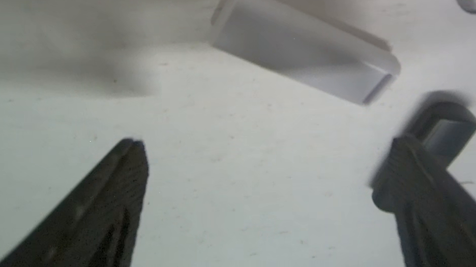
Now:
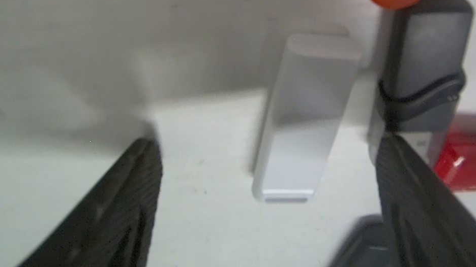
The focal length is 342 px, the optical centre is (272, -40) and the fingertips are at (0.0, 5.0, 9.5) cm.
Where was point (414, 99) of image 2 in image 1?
out of view
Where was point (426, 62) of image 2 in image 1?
out of view
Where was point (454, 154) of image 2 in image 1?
out of view
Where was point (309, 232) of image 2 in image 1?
[375, 107]
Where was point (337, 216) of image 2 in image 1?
[407, 90]
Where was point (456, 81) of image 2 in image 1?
out of view
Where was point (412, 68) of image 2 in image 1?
out of view
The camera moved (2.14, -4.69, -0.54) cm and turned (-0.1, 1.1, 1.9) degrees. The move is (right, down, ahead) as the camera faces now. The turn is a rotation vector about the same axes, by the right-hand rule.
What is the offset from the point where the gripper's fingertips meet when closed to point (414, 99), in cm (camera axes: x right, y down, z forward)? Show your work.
In image 1: out of view, so can't triangulate
Depth ≈ 8.9 cm
Right of the camera ≈ 3.7 cm
Down from the camera ≈ 3.4 cm
Offset = (right, down, depth) - fingertips = (3.7, 3.4, 8.9) - (0.0, 5.0, 9.5) = (3.7, -1.6, -0.6) cm
Would the fingertips close on that exact spot? maybe
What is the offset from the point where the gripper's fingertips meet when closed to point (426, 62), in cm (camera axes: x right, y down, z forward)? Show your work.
In image 1: out of view, so can't triangulate
Depth ≈ 8.5 cm
Right of the camera = (x - centre x) × depth / focal length = (426 - 272) × 8.5 / 342 = 3.8 cm
Down from the camera = (y - centre y) × depth / focal length = (62 - (-40)) × 8.5 / 342 = 2.5 cm
Offset = (right, down, depth) - fingertips = (3.8, 2.5, 8.5) - (0.0, 5.0, 9.5) = (3.8, -2.5, -1.0) cm
Would the fingertips close on that exact spot? no
